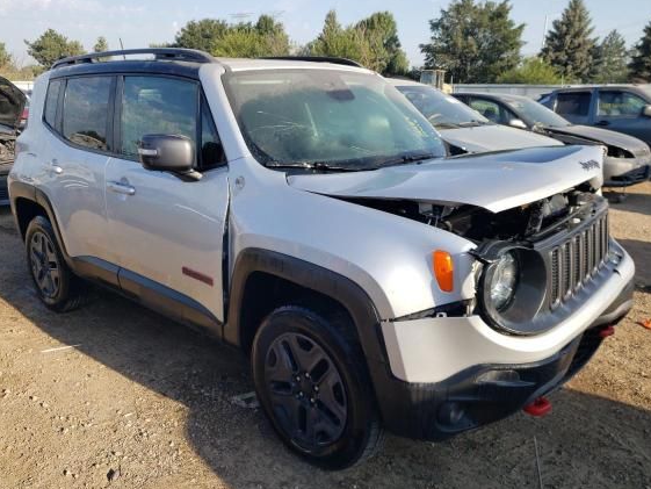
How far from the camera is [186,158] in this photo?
115 inches

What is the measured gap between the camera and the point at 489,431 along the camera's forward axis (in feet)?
10.1

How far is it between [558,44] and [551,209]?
74.3 m

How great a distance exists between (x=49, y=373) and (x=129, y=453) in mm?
1154

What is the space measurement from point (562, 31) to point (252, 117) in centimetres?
7475

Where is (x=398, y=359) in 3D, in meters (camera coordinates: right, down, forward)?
(0.28, 0.44, 2.28)

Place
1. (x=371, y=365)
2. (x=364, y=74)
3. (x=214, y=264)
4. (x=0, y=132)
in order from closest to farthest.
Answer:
(x=371, y=365) → (x=214, y=264) → (x=364, y=74) → (x=0, y=132)

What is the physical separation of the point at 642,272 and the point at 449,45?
73422mm

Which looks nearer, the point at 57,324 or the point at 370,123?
the point at 370,123

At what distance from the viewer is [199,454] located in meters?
2.92

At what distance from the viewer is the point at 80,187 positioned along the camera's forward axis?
3990 mm

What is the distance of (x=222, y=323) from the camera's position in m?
3.08

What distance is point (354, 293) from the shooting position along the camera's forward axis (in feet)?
7.60

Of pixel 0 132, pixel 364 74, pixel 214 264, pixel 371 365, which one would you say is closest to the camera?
pixel 371 365

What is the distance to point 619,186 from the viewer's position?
8.99m

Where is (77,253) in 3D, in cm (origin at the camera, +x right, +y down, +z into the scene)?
(-177, 7, 423)

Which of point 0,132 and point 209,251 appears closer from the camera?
point 209,251

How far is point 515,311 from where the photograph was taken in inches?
95.7

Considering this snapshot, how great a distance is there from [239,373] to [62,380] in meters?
1.10

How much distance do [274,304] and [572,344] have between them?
1385mm

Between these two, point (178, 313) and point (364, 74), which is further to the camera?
point (364, 74)

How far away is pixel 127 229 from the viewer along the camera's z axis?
11.8ft

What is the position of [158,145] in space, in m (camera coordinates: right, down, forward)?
(-0.81, -0.48, 2.91)
